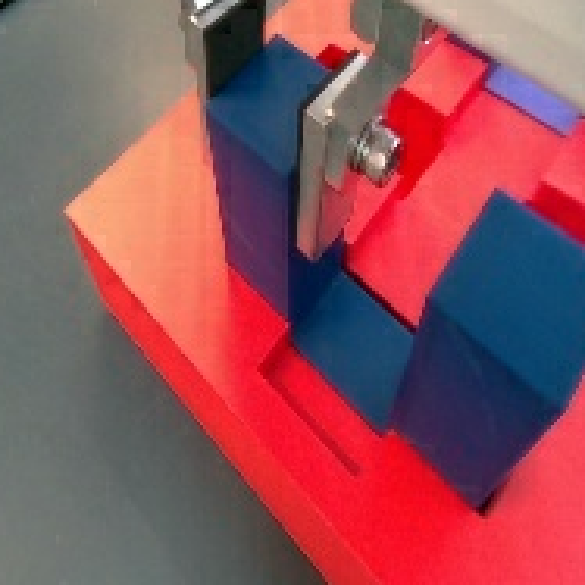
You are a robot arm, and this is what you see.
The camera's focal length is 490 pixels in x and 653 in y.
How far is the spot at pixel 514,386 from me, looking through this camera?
4.1 in

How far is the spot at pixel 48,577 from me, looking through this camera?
7.1 in

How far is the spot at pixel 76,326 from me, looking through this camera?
8.9 in

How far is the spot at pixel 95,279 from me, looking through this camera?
8.5 in

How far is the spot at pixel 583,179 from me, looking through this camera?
7.7 in

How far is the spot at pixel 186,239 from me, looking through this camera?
7.2 in

